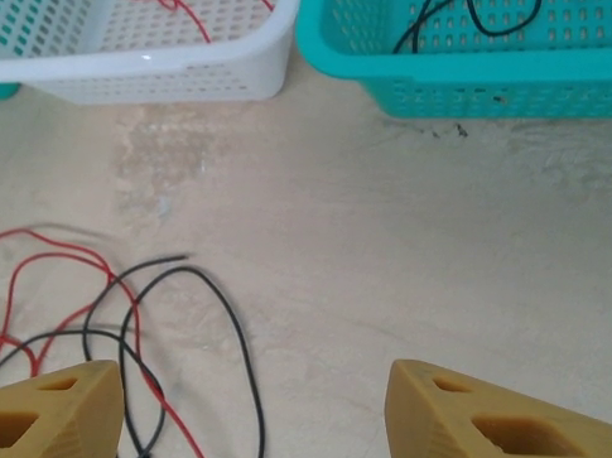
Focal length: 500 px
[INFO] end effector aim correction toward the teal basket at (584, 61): right 5 in, then up 1 in
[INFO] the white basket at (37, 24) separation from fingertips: 16 in
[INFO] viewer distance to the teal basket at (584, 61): 8 in
